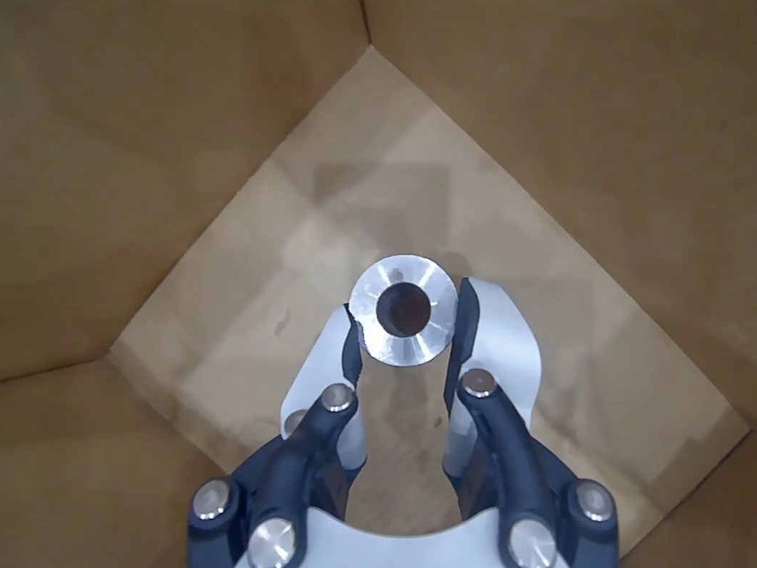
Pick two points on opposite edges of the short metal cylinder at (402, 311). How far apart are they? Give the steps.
Actual size ≈ 3.5 cm
Endpoints: (402, 255), (402, 366)
Apparent size = 366 − 255 = 111 px
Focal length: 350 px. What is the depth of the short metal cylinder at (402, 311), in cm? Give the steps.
Distance = focal length × actual size / apparent size = 350 × 3.5 / 111 = 11.0 cm
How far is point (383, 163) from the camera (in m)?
0.173
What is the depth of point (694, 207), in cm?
9.2
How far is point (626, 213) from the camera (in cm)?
12.0
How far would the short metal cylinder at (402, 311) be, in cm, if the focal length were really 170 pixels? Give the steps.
Distance = focal length × actual size / apparent size = 170 × 3.5 / 111 = 5.4 cm
